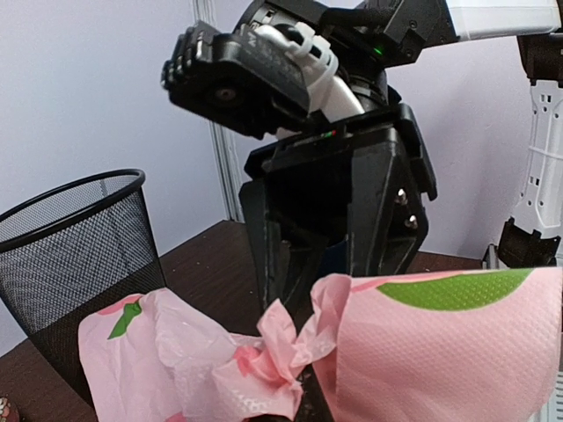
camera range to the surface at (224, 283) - 0.566 m
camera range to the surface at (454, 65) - 0.457 m
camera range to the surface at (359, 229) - 0.111 m
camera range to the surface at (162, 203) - 0.719 m
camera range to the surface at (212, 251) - 0.703 m
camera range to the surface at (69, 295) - 0.219 m
